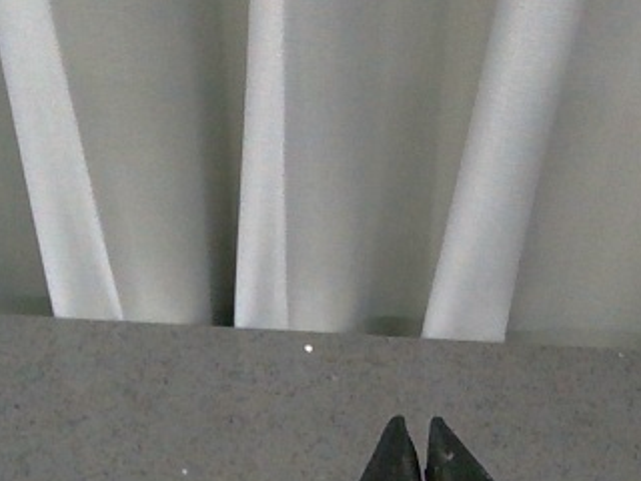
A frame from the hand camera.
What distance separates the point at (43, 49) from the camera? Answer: 16.4 in
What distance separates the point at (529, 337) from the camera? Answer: 22.4 in
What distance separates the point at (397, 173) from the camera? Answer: 20.4 in
